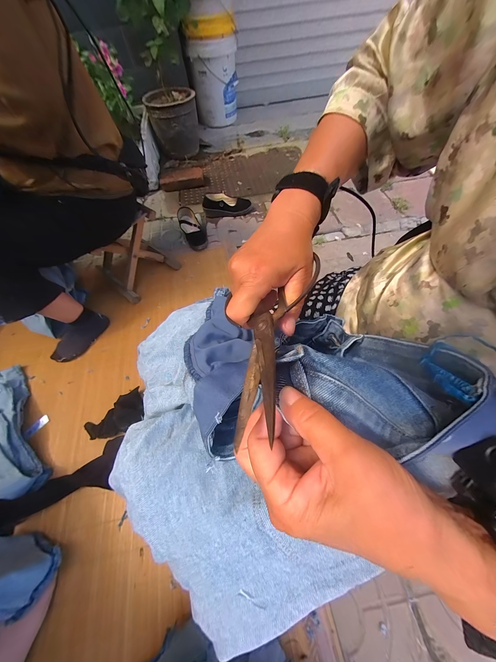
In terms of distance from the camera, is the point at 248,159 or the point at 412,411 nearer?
the point at 412,411

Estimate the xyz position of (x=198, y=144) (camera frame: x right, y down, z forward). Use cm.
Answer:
(-31.6, -120.3, 144.0)

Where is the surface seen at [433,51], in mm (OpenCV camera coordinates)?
(151, -227, 182)

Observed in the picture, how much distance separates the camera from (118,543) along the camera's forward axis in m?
0.51

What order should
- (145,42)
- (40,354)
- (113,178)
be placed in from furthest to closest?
(145,42) → (40,354) → (113,178)

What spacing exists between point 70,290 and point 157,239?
1.335 feet

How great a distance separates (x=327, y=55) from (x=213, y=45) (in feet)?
3.67

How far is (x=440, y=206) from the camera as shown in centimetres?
20.1

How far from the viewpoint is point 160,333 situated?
40.0 cm

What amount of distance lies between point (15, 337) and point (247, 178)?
1323mm

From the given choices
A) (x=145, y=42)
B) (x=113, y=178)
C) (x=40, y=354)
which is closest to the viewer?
(x=113, y=178)

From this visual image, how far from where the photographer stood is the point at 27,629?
43.7 centimetres

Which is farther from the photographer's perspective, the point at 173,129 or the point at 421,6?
the point at 173,129

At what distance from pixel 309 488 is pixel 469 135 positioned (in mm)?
274

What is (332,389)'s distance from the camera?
151 millimetres

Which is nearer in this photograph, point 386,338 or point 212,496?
point 212,496

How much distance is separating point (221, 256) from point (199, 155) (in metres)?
0.94

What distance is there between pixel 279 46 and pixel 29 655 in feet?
9.54

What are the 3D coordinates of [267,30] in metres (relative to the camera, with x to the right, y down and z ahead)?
(0.124, -1.948, 1.450)

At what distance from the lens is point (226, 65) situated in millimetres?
1306

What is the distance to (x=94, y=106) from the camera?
49.1 centimetres

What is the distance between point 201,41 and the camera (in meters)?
1.20

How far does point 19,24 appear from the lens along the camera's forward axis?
0.36 m
